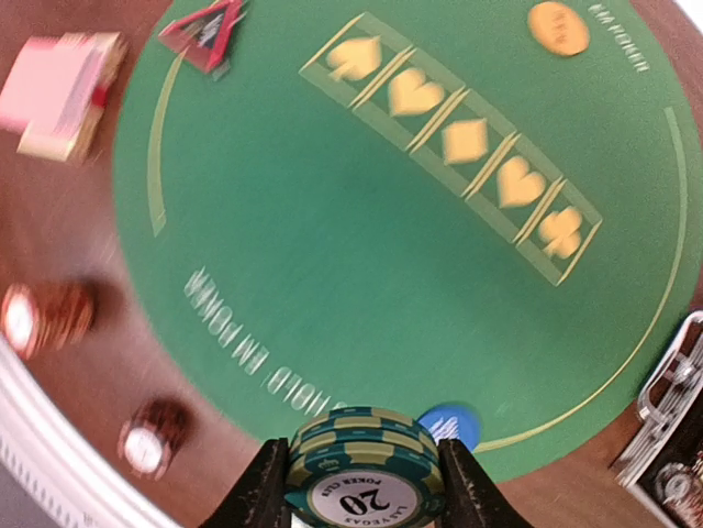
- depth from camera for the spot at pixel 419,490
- approx. 7.4cm
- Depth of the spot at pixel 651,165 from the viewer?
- approx. 22.8cm
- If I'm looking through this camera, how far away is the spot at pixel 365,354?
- approx. 22.6cm
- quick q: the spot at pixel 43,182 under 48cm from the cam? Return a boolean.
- true
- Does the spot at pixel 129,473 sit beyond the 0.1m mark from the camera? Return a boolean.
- true
